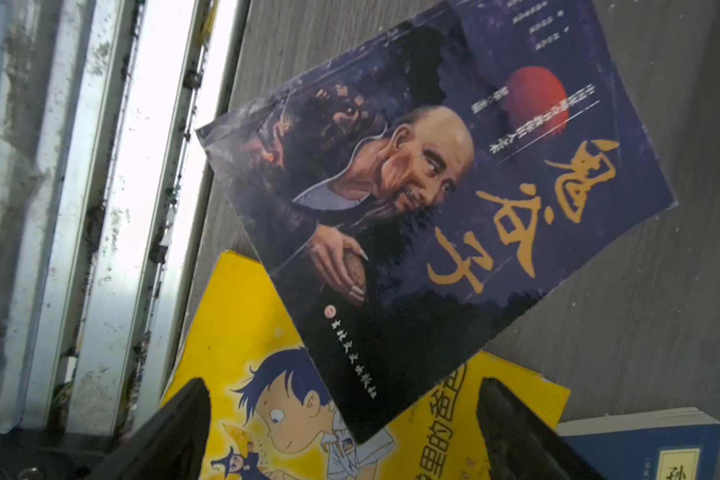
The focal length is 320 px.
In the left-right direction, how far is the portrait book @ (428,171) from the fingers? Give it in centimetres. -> right: 4 centimetres
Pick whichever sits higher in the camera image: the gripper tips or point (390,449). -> the gripper tips
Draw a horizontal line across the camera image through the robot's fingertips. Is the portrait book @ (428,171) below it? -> no
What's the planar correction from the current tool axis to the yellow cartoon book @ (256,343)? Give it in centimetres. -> left: 4 centimetres, down: 3 centimetres
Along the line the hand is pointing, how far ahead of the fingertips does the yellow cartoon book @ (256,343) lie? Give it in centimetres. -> 5 centimetres
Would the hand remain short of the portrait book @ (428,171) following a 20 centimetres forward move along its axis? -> no
